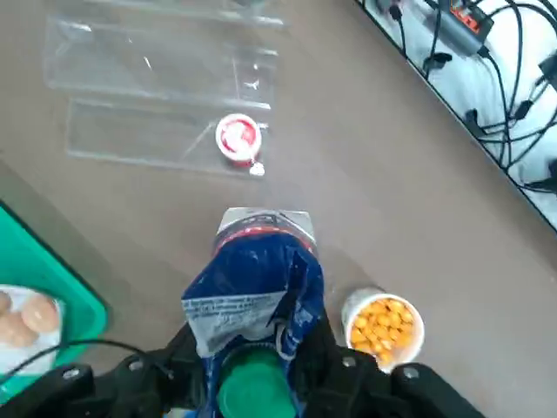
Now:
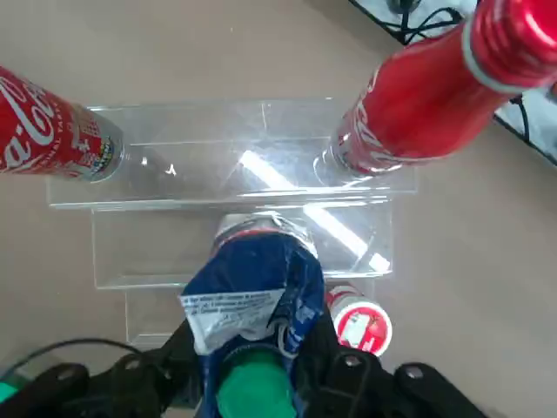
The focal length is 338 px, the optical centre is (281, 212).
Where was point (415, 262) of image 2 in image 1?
[305, 132]
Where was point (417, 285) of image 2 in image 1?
[304, 150]
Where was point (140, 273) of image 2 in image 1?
[85, 104]
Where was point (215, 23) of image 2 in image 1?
out of view
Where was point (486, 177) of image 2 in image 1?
[369, 75]
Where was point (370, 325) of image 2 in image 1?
[244, 132]
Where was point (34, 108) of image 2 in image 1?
out of view
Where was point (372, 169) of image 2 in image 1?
out of view
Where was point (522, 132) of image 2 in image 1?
[401, 46]
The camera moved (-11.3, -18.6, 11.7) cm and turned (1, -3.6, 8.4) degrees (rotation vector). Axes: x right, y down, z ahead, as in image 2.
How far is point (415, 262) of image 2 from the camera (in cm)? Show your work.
In image 1: (305, 132)
Lens distortion: small
Corrected for the turn = (305, 132) rotated by (-1, 3.6, -8.4) degrees = (315, 134)
Disparity in y = 134 - 262 = -128 px
Pixels from centre = 134 - 212 = -78 px
Depth = (focal length * move down - pixels from centre * move ahead) / disparity = (338 * (-18.6) - (-78) * 11.7) / (-128) = (-6286.8 - (-912.6)) / (-128) = -5374.2 / (-128) = 42.0 cm
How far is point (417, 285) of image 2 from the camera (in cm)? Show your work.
In image 1: (304, 150)
Lens distortion: small
Corrected for the turn = (304, 150) rotated by (-1, 3.6, -8.4) degrees = (316, 151)
Disparity in y = 151 - 285 = -134 px
Pixels from centre = 151 - 212 = -61 px
Depth = (focal length * move down - pixels from centre * move ahead) / disparity = (338 * (-18.6) - (-61) * 11.7) / (-134) = (-6286.8 - (-713.7)) / (-134) = -5573.1 / (-134) = 41.6 cm
